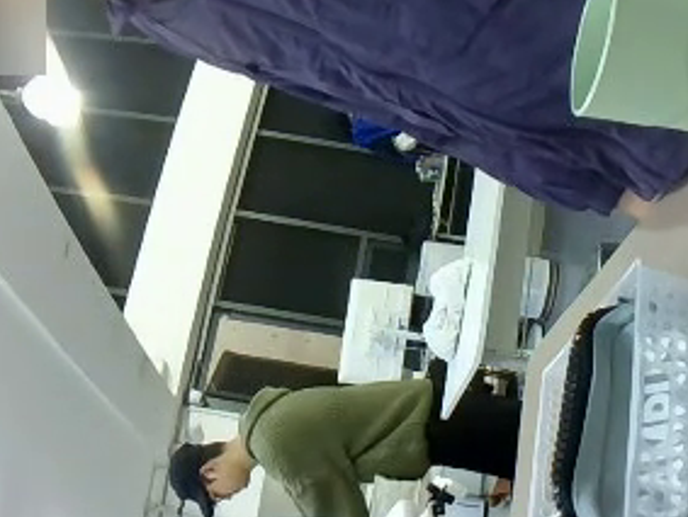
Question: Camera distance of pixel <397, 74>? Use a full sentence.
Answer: The estimated depth of pixel <397, 74> from the camera is 0.703 m.

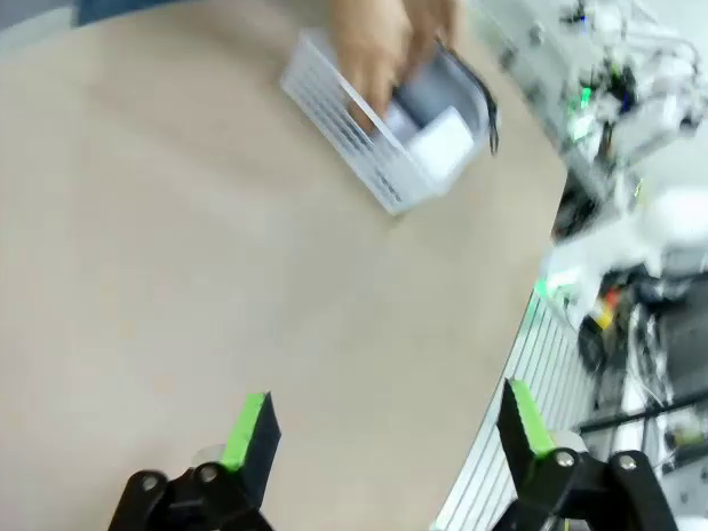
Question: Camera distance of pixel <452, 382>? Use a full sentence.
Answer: The estimated depth of pixel <452, 382> from the camera is 0.424 m.

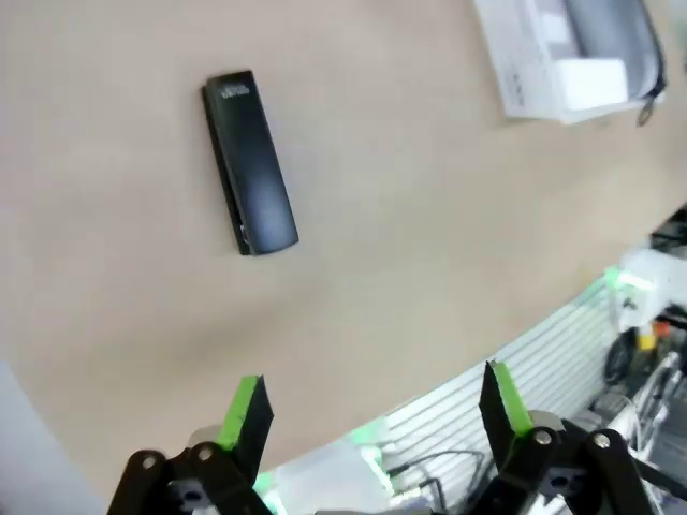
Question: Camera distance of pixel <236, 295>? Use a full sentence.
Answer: The estimated depth of pixel <236, 295> from the camera is 0.274 m.

